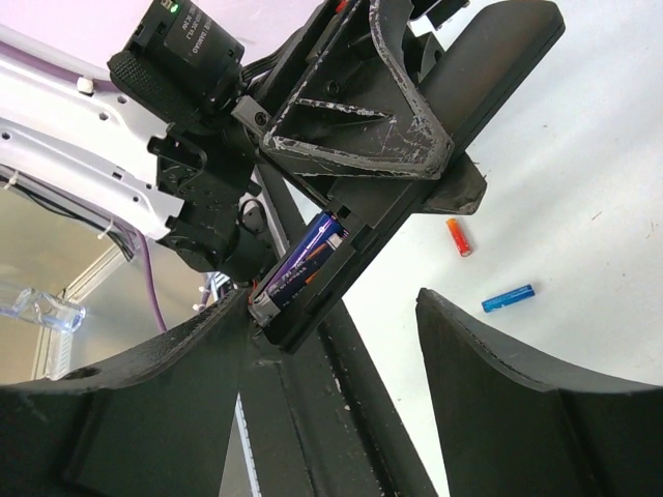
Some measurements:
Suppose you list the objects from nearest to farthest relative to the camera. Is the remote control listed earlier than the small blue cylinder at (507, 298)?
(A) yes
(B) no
A
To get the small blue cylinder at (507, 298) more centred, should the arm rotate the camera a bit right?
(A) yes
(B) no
A
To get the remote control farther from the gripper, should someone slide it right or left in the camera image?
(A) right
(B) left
A
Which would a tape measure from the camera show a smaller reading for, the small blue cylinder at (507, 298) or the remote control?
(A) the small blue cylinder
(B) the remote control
B
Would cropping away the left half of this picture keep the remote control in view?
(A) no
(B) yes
B
